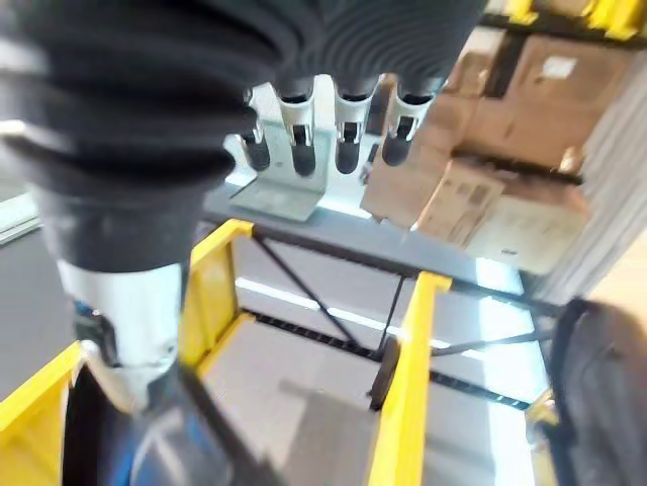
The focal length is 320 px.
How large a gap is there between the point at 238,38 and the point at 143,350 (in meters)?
0.107

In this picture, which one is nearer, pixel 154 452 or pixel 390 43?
pixel 390 43

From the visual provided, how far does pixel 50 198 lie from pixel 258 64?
48 millimetres

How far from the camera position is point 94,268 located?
0.255 feet

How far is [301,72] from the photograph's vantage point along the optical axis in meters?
0.105

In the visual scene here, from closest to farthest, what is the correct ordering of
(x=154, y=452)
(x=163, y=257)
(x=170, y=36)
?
(x=170, y=36)
(x=163, y=257)
(x=154, y=452)

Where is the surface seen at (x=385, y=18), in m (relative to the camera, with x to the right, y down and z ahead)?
(0.022, -0.069, 0.092)

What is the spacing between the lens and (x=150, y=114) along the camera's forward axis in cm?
5.6

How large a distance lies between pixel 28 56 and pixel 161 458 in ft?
0.871

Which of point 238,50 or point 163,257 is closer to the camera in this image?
point 238,50

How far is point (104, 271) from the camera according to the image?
79 millimetres

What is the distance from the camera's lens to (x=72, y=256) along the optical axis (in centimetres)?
7.4

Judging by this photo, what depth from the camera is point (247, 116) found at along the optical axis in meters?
0.068

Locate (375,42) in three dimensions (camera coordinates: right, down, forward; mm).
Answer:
(20, -63, 93)

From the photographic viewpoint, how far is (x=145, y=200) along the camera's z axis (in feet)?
0.215

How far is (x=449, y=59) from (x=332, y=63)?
0.045 m

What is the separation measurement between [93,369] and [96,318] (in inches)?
1.98

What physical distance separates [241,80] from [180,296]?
0.234 feet

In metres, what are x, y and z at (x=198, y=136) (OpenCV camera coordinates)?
(-0.021, -0.024, 0.063)

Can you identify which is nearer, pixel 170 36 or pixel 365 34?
pixel 170 36

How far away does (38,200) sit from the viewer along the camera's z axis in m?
0.065

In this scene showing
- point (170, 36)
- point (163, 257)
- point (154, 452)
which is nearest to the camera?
point (170, 36)

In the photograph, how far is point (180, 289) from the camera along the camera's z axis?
102 mm
